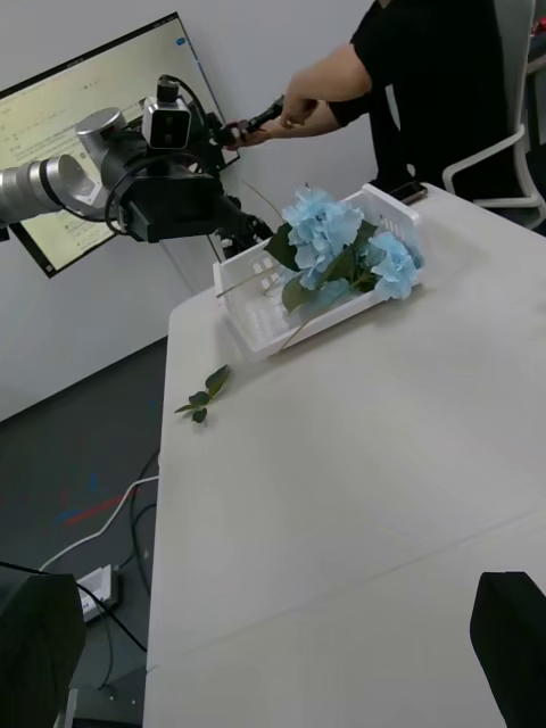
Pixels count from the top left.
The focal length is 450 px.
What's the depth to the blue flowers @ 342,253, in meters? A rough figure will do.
roughly 0.80 m
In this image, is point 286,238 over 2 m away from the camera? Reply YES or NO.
NO
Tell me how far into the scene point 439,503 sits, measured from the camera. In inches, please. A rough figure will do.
roughly 19 in
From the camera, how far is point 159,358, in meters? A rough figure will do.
roughly 2.60 m
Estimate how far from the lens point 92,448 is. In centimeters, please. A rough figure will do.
roughly 220 cm
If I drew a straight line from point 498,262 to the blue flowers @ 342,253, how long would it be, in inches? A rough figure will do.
roughly 10 in
